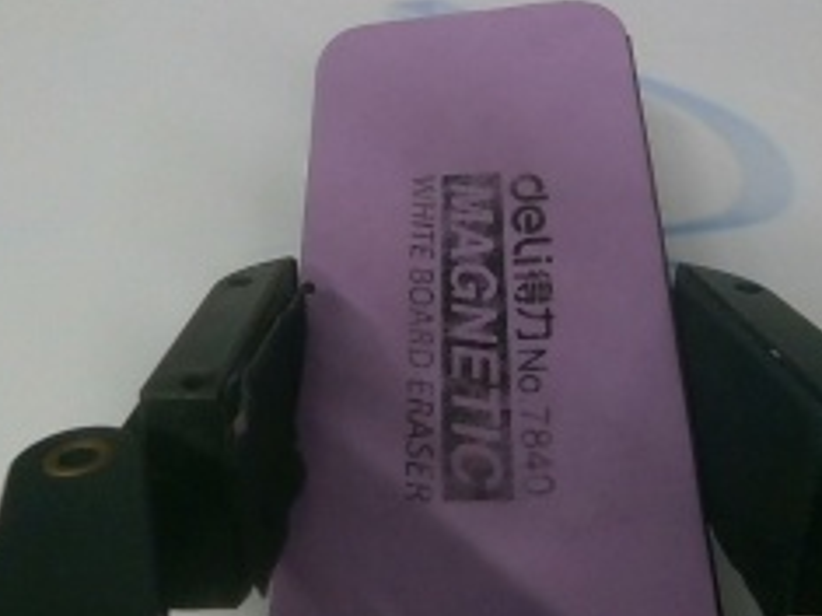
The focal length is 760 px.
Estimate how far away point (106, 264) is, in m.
0.15
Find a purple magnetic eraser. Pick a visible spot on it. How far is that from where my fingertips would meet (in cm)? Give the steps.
Where the fingertips would meet: at (467, 341), depth ≈ 11.2 cm
Purple magnetic eraser: at (494, 575), depth ≈ 7.7 cm
Forward = object depth - fingertip depth = 7.7 - 11.2 = -3.5 cm
Right of the fingertips ≈ 0.0 cm
Down from the fingertips ≈ 2.1 cm
Distance = sqrt(forward^2 + right^2 + down^2) = sqrt((-3.5)^2 + 0.0^2 + 2.1^2) = 4.1 cm
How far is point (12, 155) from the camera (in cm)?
16.4
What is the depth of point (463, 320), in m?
0.09
